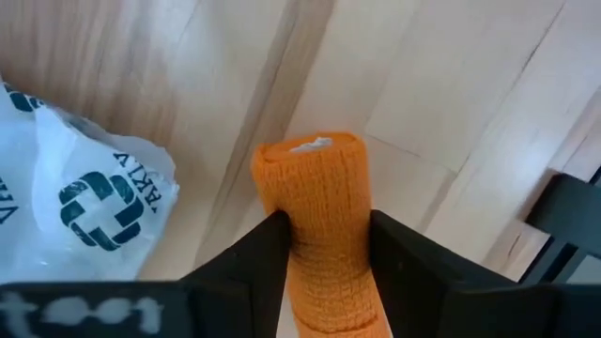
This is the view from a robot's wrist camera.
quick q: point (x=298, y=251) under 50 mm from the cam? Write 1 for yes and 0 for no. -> 0
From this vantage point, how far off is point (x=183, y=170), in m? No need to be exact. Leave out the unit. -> 0.11
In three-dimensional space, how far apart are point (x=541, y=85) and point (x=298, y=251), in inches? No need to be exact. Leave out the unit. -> 4
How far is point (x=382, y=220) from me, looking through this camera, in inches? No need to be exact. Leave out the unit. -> 4
